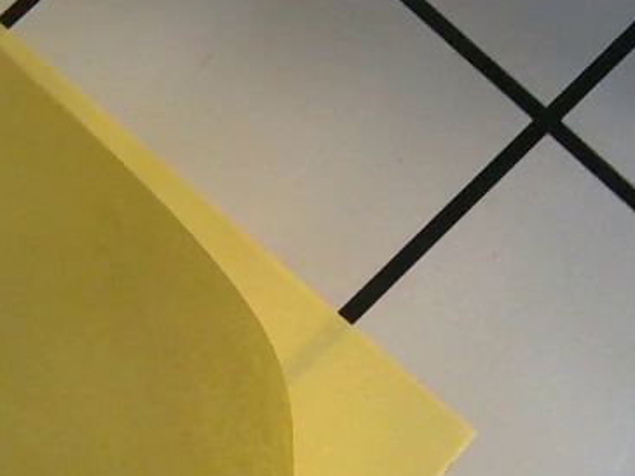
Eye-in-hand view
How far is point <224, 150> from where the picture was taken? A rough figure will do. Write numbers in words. One hundred forty-seven millimetres.
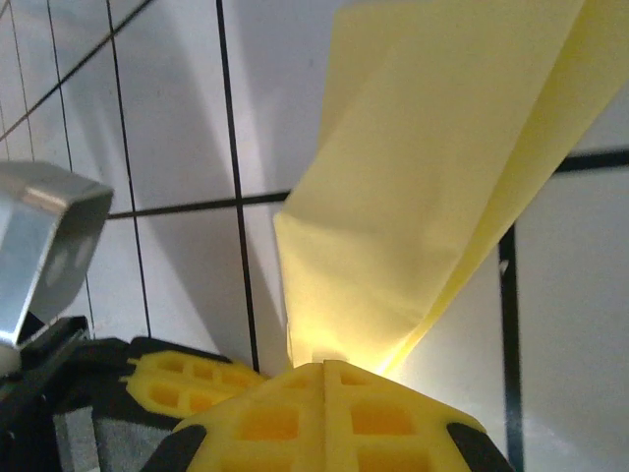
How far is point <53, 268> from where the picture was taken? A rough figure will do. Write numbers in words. One hundred six millimetres.
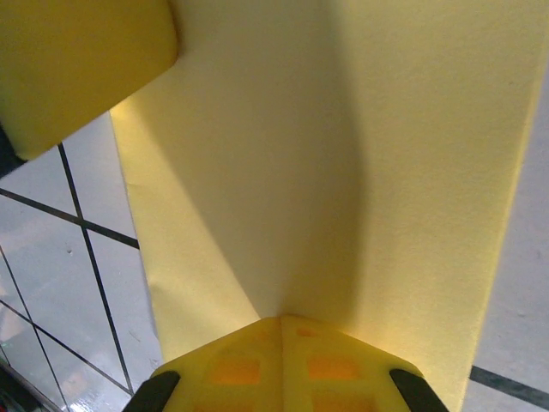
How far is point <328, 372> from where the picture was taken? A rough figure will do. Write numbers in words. Sixty-seven millimetres.
